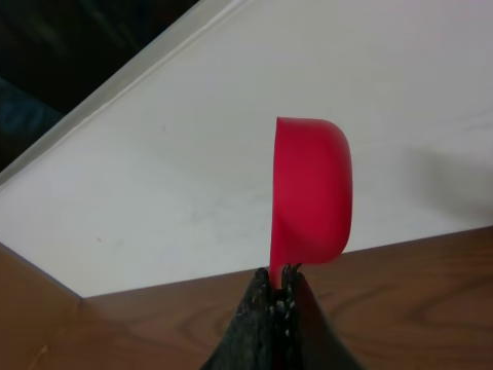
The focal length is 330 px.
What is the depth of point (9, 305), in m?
0.82
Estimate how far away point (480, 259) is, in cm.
37.3
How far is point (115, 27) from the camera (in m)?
1.24
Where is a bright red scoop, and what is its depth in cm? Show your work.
Position in the image: (311, 204)
Edge pixels: (310, 262), (315, 120)
Size in the image = √((315 - 310)² + (262 - 120)²) = 142 px
Real size ≈ 4.6 cm
Distance from the camera = focal length × real size / size in the image = 330 × 4.6 / 142 = 10.7 cm
